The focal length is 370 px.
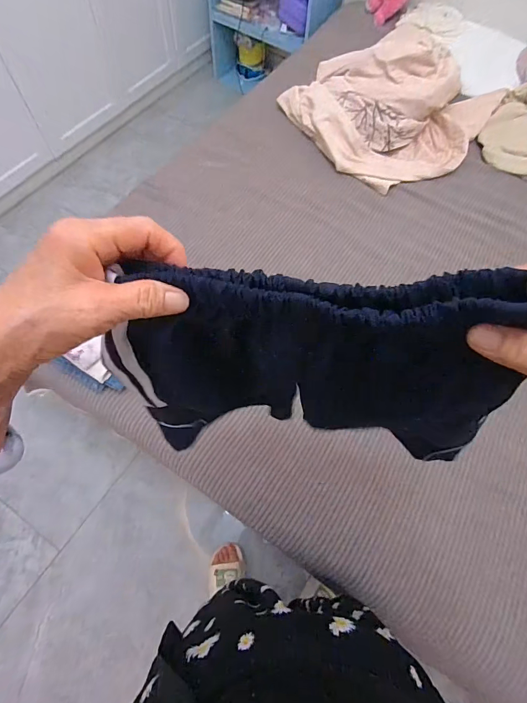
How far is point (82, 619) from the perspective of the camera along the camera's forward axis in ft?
3.444

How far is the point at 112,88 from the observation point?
176.9 centimetres

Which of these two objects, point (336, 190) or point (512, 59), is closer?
point (336, 190)

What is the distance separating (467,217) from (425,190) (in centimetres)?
16.1

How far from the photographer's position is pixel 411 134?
3.769 feet

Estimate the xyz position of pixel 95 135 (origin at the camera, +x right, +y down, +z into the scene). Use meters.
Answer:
(-0.812, -1.042, 1.771)

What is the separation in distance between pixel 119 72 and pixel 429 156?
1.547m

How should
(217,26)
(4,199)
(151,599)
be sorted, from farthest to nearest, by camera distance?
1. (217,26)
2. (4,199)
3. (151,599)

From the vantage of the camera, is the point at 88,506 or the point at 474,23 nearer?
the point at 88,506

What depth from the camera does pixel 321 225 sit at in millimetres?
1133

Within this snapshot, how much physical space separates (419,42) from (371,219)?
1.704 feet

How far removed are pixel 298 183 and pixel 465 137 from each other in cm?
59.5

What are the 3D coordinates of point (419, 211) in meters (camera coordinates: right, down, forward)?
(0.497, -0.446, 1.167)

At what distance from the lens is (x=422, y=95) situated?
43.82 inches

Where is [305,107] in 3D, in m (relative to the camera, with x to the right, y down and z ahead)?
(0.137, -0.790, 1.188)

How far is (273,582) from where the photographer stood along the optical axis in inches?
42.87

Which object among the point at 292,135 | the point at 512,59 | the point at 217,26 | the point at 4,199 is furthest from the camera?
the point at 217,26

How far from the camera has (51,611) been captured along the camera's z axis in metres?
1.047

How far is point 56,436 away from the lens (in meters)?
1.227

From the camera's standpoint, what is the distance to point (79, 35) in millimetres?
1574

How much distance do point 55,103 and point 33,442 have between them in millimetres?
1420

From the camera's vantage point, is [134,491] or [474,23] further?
[474,23]

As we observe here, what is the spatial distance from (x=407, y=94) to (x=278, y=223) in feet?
1.789
